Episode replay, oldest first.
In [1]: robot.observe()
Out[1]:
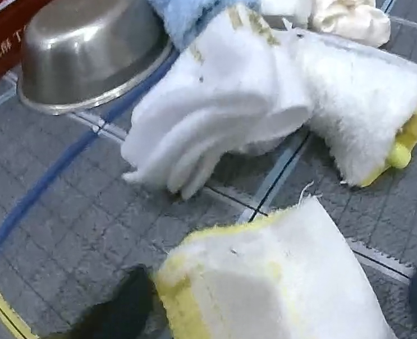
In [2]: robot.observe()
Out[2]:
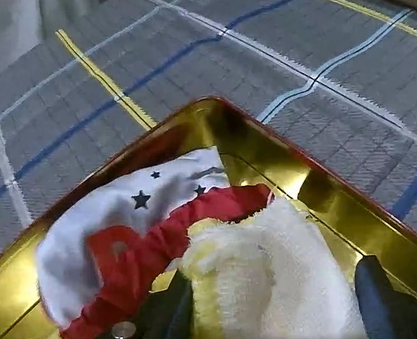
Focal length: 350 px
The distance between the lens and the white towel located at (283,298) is 4.0 inches.
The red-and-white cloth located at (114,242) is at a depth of 5.8 inches.
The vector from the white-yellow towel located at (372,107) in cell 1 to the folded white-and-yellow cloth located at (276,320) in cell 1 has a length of 3.5 inches.
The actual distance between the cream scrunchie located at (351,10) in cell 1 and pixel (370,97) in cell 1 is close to 4.7 inches.
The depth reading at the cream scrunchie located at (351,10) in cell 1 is 8.2 inches.
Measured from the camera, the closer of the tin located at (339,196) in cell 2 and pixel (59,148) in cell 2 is the tin located at (339,196) in cell 2.
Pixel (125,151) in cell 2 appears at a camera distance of 6.4 inches.
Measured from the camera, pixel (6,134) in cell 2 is 11.0 inches away.
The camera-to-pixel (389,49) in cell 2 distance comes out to 9.2 inches.
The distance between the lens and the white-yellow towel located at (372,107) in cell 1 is 4.9 inches.
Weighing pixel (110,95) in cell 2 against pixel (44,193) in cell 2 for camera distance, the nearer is pixel (44,193) in cell 2.
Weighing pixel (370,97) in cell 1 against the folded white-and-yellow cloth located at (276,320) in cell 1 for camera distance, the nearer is the folded white-and-yellow cloth located at (276,320) in cell 1.
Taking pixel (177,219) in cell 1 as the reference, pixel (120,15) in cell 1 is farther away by 1.9 inches.
